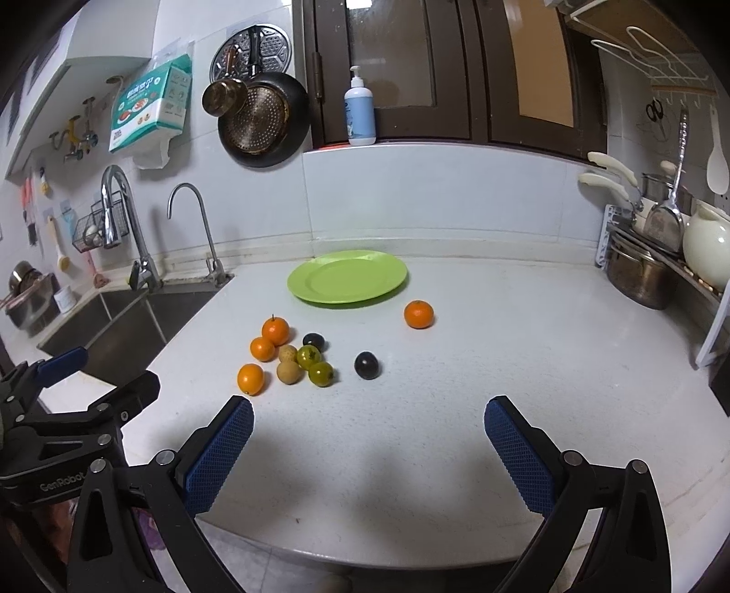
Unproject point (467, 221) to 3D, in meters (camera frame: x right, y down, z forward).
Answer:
(0.211, -0.199, 0.557)

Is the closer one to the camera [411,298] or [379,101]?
[411,298]

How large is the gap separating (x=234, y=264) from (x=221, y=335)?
329 millimetres

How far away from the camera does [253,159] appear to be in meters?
0.504

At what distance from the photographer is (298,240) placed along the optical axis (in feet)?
2.042

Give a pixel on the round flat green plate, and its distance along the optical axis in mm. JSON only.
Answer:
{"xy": [320, 288], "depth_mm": 493}

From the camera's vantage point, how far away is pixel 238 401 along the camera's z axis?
0.097 m

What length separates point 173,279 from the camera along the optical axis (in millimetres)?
657

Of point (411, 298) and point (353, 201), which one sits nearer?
point (411, 298)

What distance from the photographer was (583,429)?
211 mm

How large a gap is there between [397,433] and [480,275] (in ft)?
1.230

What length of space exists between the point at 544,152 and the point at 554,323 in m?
0.432

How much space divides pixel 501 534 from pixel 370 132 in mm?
648

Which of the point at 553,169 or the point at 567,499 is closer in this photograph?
the point at 567,499

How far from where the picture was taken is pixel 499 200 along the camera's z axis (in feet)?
1.705

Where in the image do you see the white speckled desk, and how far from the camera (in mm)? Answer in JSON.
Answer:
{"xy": [502, 365], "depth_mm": 308}

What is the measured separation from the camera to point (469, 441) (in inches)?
9.03

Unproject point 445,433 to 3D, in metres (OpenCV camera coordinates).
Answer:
(0.072, 0.112, 0.240)

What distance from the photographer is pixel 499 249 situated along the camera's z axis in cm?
56.5
